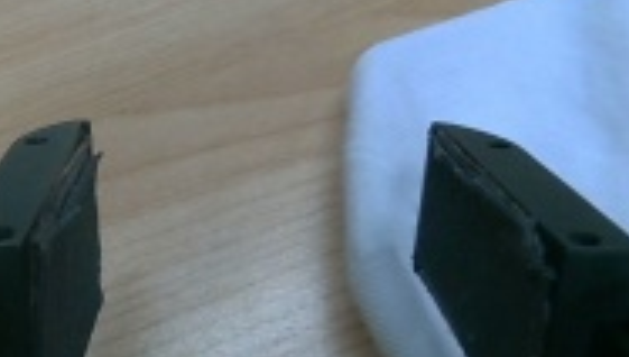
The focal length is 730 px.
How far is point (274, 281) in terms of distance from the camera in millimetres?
129

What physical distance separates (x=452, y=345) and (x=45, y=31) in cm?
10.1

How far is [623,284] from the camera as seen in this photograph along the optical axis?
0.258 feet

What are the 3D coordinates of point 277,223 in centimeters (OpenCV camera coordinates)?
(-0.7, 0.8, 13.4)

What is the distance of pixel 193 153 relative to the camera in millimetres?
139

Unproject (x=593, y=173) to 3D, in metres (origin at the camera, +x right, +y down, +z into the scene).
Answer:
(0.049, -0.001, 0.139)

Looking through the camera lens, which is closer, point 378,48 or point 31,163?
point 31,163

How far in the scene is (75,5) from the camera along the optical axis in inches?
6.00

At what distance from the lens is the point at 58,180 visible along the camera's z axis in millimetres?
87

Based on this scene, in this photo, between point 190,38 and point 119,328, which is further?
point 190,38

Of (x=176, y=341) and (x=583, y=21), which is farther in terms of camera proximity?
(x=583, y=21)

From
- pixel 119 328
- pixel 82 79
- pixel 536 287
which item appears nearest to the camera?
pixel 536 287

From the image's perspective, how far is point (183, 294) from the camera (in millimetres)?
125

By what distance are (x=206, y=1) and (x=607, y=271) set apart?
0.11 m

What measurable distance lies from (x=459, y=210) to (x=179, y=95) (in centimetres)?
6.9

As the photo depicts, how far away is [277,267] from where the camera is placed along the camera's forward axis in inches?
5.12

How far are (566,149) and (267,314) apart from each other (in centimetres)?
6.3

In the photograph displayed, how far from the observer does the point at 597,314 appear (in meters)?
0.08

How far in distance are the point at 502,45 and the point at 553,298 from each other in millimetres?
87

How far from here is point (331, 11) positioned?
15.9 centimetres

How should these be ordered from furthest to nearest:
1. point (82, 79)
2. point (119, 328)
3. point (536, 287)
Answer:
1. point (82, 79)
2. point (119, 328)
3. point (536, 287)

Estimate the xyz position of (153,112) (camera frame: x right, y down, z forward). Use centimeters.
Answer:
(-3.2, -1.3, 14.2)
